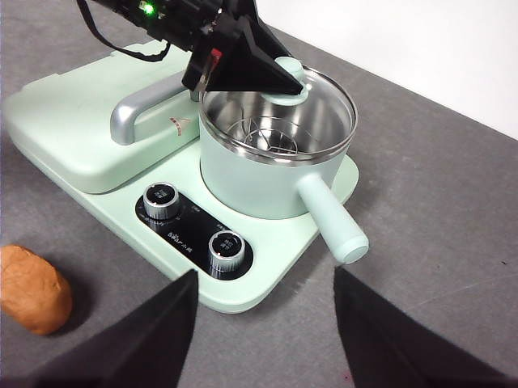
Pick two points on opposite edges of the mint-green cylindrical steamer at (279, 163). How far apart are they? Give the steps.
Actual size ≈ 14.4 cm
Edges: (202, 170), (343, 158)
Size in the image = √((343 − 202)² + (170 − 158)²) = 142 px
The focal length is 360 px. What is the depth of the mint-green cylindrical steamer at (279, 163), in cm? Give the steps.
Distance = focal length × actual size / size in the image = 360 × 14.4 / 142 = 36.5 cm
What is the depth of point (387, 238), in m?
0.451
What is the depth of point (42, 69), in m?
0.564
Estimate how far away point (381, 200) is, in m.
0.490
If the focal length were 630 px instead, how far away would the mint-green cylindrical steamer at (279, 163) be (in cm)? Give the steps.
Distance = focal length × actual size / size in the image = 630 × 14.4 / 142 = 63.9 cm
